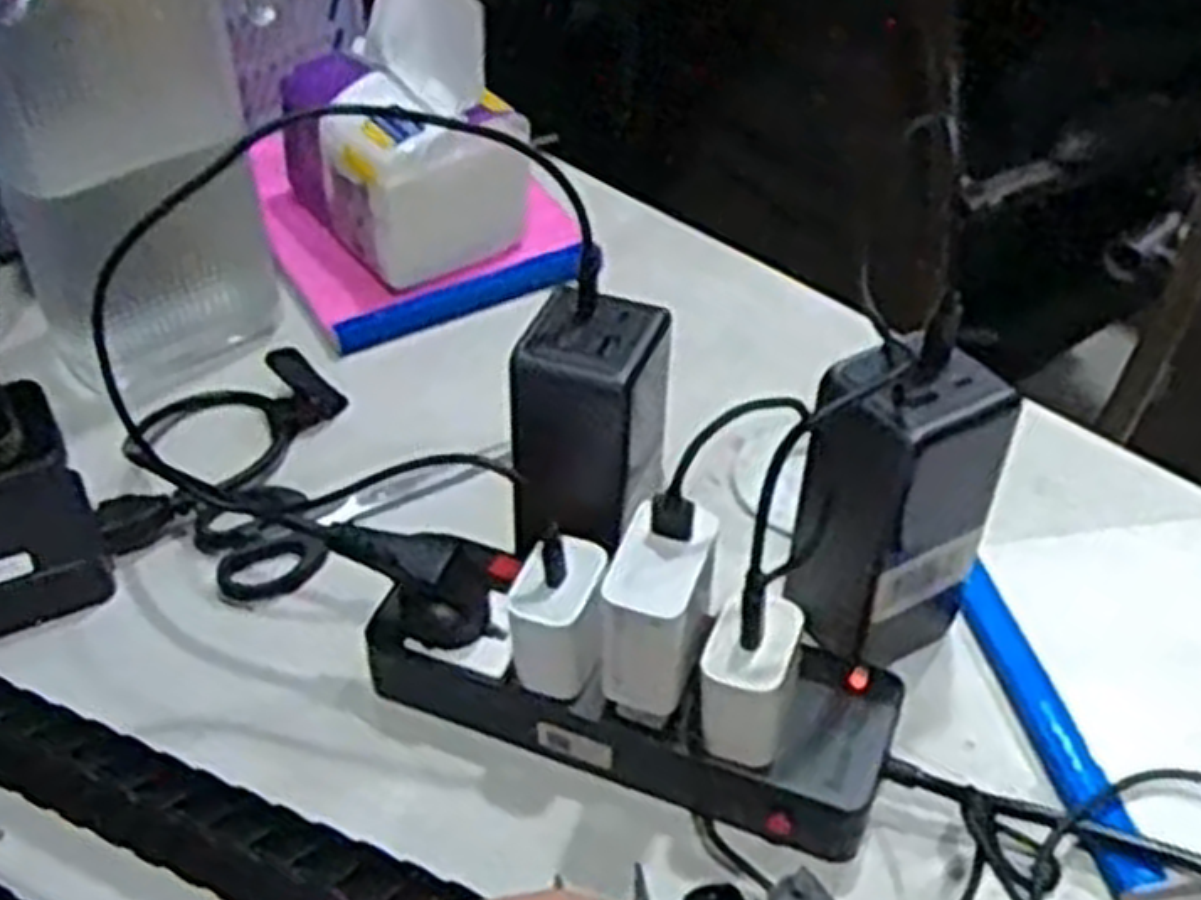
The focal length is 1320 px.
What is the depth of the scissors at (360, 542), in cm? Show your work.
Opposite edges: (217, 587), (520, 481)
True size across the view ~ 14.9 cm
Size in the image = sqrt((520 - 217)**2 + (587 - 481)**2) = 321 px
Depth = focal length * true size / size in the image = 1320 * 14.9 / 321 = 61.3 cm
